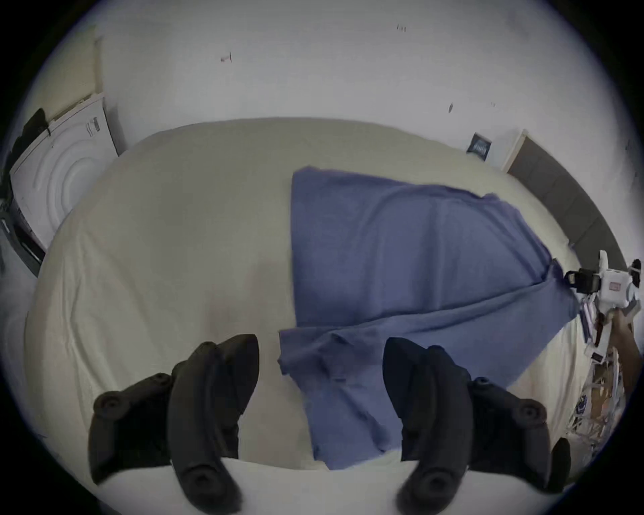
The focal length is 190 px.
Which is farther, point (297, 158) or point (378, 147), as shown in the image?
point (378, 147)

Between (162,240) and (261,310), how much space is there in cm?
16.4

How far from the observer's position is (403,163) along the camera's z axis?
383 mm

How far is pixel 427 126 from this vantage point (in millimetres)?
655

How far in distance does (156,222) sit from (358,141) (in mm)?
472

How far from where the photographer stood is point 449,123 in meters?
0.627

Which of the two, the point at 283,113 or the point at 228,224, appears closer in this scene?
the point at 228,224

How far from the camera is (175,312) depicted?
0.468ft

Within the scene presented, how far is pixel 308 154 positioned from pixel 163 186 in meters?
0.287

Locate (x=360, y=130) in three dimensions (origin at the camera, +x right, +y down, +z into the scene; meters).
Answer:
(0.123, -0.411, 0.514)

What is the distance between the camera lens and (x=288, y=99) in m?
0.560

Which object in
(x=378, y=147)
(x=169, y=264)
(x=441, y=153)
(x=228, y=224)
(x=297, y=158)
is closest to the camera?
(x=169, y=264)

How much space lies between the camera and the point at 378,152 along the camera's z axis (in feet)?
1.308

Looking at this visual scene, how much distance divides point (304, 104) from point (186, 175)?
1.890 feet

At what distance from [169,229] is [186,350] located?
15.9 cm

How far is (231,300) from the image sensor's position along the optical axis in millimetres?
160

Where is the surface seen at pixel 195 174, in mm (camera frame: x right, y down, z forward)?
(-229, -152, 273)

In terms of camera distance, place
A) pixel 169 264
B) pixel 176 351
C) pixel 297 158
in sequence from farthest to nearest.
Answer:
pixel 297 158 > pixel 169 264 > pixel 176 351

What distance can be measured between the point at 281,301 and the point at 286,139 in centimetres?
39.4

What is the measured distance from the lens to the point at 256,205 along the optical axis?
0.234 meters

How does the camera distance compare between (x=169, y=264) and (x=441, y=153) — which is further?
(x=441, y=153)

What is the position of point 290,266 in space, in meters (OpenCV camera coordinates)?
(-0.031, 0.008, 0.188)

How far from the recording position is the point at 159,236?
7.37 inches
